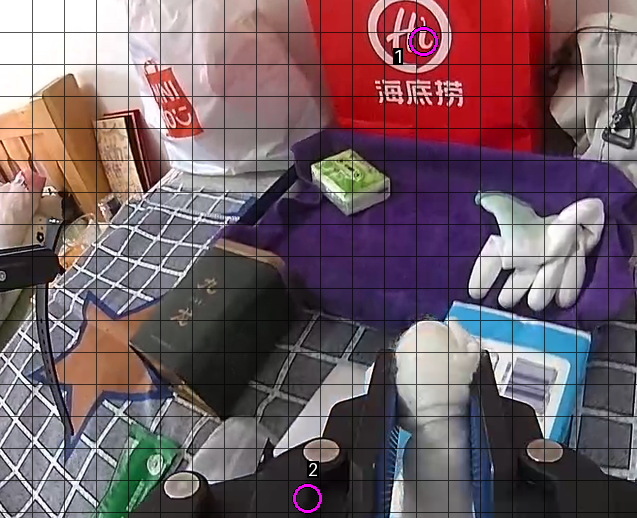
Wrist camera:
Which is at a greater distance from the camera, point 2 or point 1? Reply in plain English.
That's point 1.

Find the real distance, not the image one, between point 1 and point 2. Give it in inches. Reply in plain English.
About 16.3 inches apart.

